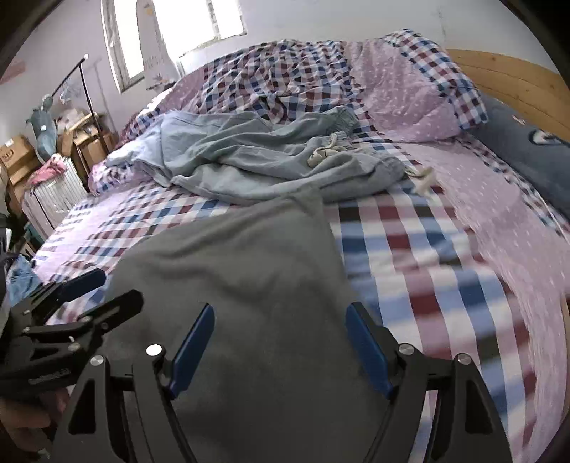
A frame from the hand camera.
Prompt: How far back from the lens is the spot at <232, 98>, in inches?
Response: 22.0 inches

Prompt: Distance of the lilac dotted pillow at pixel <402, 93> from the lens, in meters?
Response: 0.424 meters

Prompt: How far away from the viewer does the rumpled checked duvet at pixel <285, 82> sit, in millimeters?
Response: 580 millimeters

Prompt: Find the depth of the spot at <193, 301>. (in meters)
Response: 0.147 meters

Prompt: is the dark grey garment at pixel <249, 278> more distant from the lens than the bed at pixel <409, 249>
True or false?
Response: false

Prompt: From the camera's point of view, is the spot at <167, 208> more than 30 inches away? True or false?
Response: false

